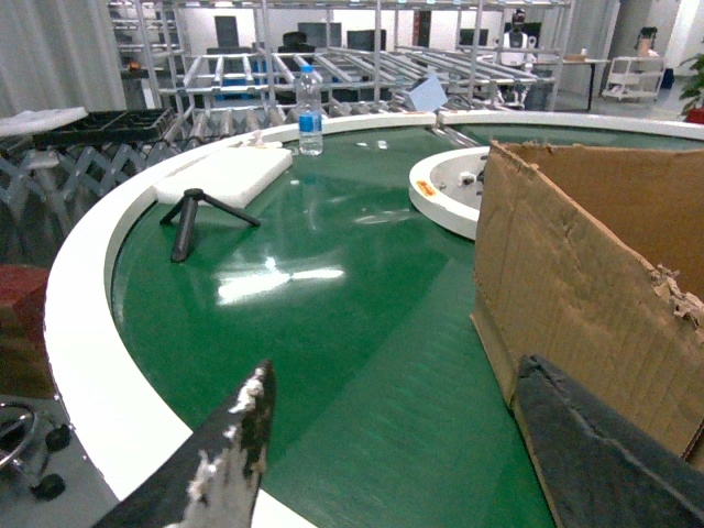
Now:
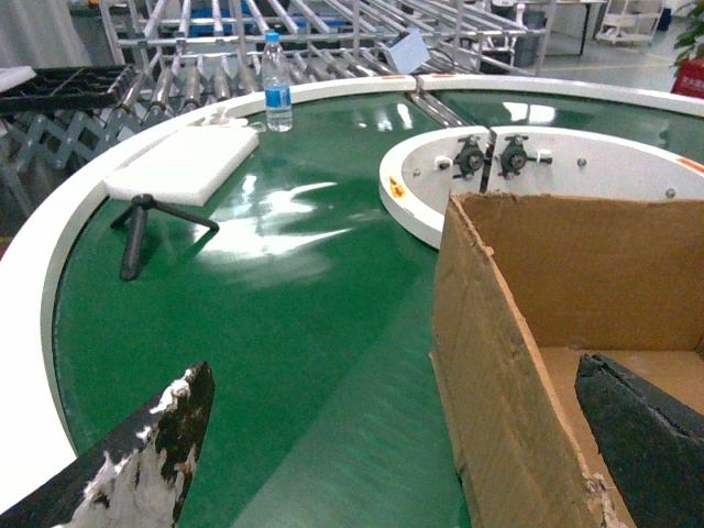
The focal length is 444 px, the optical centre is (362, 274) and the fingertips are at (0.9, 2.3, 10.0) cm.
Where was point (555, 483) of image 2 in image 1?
[619, 304]
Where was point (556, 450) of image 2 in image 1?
[618, 272]
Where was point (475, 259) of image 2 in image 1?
[521, 180]
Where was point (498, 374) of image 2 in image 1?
[552, 263]
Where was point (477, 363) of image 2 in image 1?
[528, 271]
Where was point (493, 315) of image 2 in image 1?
[542, 215]
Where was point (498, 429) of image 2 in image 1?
[555, 312]
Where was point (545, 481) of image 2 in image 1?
[608, 314]
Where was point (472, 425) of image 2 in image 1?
[524, 334]
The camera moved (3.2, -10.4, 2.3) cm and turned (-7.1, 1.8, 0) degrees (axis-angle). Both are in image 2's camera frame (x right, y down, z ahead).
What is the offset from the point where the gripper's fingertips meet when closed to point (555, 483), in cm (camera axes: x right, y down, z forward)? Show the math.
In image 1: (619, 304)
Lens distortion: small
Without the rotation = (619, 304) rotated by (7.1, -1.8, 0) degrees = (601, 249)
Shift in y = 249 - 483 = -234 px
Pixels from centre = 249 - 274 = -25 px
Depth = (focal length * move down - pixels from centre * move ahead) / shift = (444 * (-10.4) - (-25) * 2.3) / (-234) = (-4617.6 - (-57.5)) / (-234) = -4560.1 / (-234) = 19.5 cm
Right of the camera = (x - centre x) * depth / focal length = (555 - 362) * 19.5 / 444 = 8.5 cm
Down from the camera = (y - centre y) * depth / focal length = (483 - 274) * 19.5 / 444 = 9.2 cm
Offset = (right, down, depth) - fingertips = (8.5, 9.2, 19.5) - (0.9, 2.3, 10.0) = (7.6, 6.9, 9.5) cm
Is that point where the fingertips would close? no
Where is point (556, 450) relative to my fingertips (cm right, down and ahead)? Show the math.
In image 1: (618, 272)
Lens distortion: small
Without the rotation = (618, 272) rotated by (7.1, -1.8, 0) degrees = (602, 217)
Shift in y = 217 - 450 = -233 px
Pixels from centre = 217 - 274 = -57 px
Depth = (focal length * move down - pixels from centre * move ahead) / shift = (444 * (-10.4) - (-57) * 2.3) / (-233) = (-4617.6 - (-131.1)) / (-233) = -4486.5 / (-233) = 19.3 cm
Right of the camera = (x - centre x) * depth / focal length = (556 - 362) * 19.3 / 444 = 8.4 cm
Down from the camera = (y - centre y) * depth / focal length = (450 - 274) * 19.3 / 444 = 7.7 cm
Offset = (right, down, depth) - fingertips = (8.4, 7.7, 19.3) - (0.9, 2.3, 10.0) = (7.5, 5.4, 9.3) cm
Is that point where the fingertips would close? no
